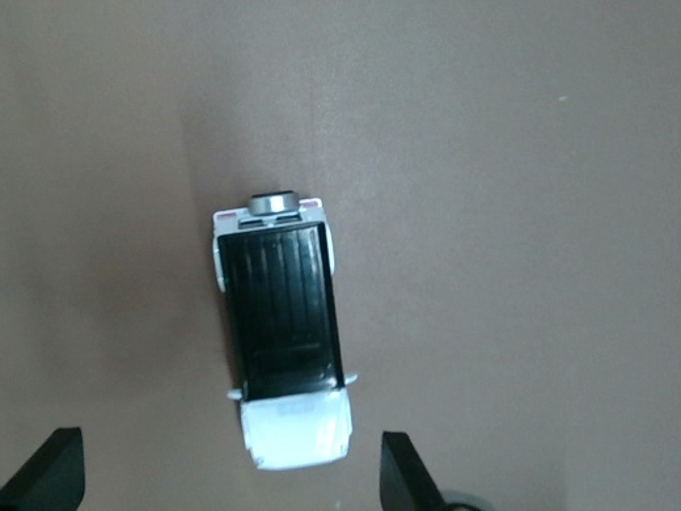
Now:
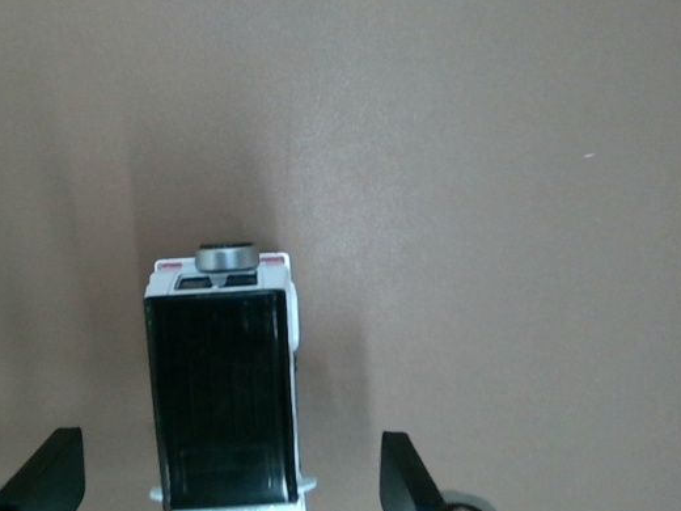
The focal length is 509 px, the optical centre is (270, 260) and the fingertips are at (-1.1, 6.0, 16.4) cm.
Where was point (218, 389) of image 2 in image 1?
[280, 297]
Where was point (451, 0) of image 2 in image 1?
out of view
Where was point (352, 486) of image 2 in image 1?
[383, 388]
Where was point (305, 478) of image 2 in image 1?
[348, 373]
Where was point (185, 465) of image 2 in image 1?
[257, 364]
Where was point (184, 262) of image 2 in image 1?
[237, 212]
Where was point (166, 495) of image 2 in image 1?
[244, 391]
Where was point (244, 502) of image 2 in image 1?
[302, 392]
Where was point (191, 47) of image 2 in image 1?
[226, 35]
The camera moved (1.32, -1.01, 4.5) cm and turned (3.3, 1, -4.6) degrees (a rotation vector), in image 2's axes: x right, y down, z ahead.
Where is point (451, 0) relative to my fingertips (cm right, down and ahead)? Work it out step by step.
Same point in image 1: out of view, so can't triangulate
Depth: about 19.0 cm
Right of the camera = (x - centre x) * depth / focal length = (451 - 270) * 19.0 / 509 = 6.8 cm
Down from the camera = (y - centre y) * depth / focal length = (0 - 260) * 19.0 / 509 = -9.7 cm
Offset = (right, down, depth) - fingertips = (6.8, -9.7, 19.0) - (-1.1, 6.0, 16.4) = (7.9, -15.7, 2.6) cm
Between the fingers? no
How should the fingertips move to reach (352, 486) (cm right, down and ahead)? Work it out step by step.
Same point in image 1: (383, 388)
Lens distortion: small
Without the rotation = (383, 388) rotated by (-3.3, -1, 4.6) degrees = (364, 428)
Parallax in y = 428 - 486 = -58 px
Pixels from centre = 428 - 260 = 168 px
Depth = (focal length * move down - pixels from centre * move ahead) / parallax = (509 * (-1.01) - 168 * 4.5) / (-58) = (-514.09 - 756) / (-58) = -1270.09 / (-58) = 21.9 cm
Right of the camera = (x - centre x) * depth / focal length = (352 - 270) * 21.9 / 509 = 3.5 cm
Down from the camera = (y - centre y) * depth / focal length = (486 - 260) * 21.9 / 509 = 9.7 cm
Offset = (right, down, depth) - fingertips = (3.5, 9.7, 21.9) - (-1.1, 6.0, 16.4) = (4.6, 3.7, 5.5) cm
Between the fingers? no
